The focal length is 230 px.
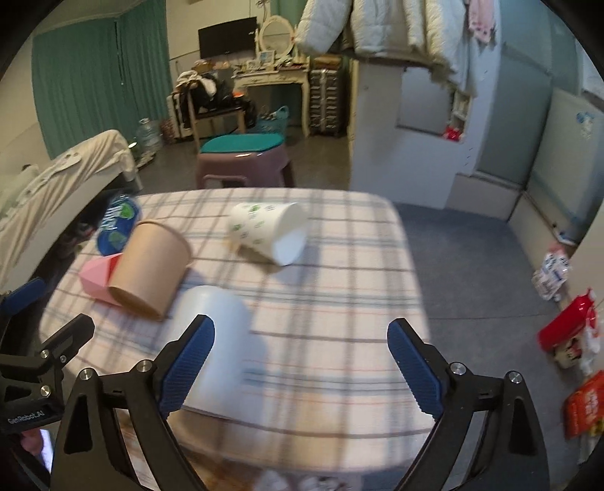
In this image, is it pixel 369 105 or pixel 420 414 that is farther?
pixel 369 105

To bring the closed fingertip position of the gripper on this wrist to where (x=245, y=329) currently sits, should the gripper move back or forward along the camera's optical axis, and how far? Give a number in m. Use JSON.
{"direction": "forward", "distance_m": 0.053}

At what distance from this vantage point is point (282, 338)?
0.712 feet

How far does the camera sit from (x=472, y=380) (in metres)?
0.06

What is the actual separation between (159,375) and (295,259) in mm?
232

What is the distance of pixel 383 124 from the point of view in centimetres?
97.0

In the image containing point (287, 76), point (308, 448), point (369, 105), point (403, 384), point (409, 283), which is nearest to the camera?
point (308, 448)

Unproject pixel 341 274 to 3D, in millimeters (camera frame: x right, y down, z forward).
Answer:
(47, 25, 270)

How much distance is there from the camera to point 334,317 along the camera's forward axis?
0.23 metres

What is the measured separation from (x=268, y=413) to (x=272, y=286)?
0.457ft

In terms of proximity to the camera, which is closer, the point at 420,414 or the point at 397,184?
the point at 420,414

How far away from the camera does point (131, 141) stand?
2.62m

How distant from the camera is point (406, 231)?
1.11 meters

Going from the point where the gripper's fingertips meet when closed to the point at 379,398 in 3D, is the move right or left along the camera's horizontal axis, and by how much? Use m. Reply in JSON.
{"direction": "right", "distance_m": 0.067}

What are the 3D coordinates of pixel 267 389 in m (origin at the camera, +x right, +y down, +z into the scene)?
(-0.031, 0.120, 0.180)

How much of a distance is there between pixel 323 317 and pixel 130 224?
1.058ft

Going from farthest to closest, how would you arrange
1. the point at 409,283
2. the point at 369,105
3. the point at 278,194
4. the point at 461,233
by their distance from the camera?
the point at 461,233 → the point at 369,105 → the point at 278,194 → the point at 409,283

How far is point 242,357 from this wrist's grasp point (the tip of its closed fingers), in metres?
0.08

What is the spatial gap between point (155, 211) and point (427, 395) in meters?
0.48

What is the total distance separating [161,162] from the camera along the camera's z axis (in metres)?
1.97

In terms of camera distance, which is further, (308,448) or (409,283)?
(409,283)

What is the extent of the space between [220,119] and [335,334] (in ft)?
8.76

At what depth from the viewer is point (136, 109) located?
7.876ft

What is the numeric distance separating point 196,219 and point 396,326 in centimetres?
35.4

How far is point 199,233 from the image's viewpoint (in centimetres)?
33.3

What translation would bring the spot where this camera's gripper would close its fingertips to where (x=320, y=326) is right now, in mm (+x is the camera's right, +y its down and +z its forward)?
(17, 36, 96)

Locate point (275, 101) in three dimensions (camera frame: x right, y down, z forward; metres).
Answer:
(-0.285, -1.651, 2.123)
